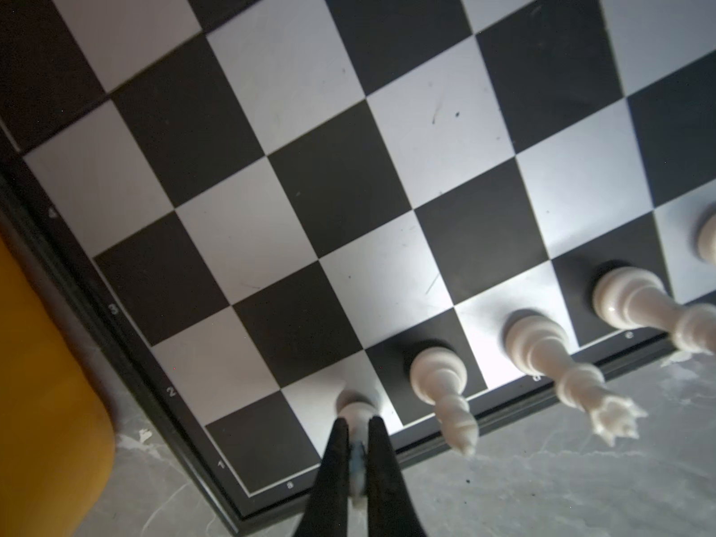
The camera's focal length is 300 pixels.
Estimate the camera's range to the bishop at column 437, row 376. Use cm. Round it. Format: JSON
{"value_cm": 10}
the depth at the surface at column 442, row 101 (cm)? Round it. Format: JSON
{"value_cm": 9}
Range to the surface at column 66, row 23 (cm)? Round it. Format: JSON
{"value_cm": 9}
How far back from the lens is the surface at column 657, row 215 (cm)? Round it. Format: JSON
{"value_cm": 10}
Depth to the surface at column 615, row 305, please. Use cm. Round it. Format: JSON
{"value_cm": 10}
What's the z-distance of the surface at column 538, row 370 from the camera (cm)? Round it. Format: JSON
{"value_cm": 10}
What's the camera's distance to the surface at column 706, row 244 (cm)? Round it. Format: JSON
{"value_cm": 10}
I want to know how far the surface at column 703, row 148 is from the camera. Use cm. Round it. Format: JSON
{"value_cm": 9}
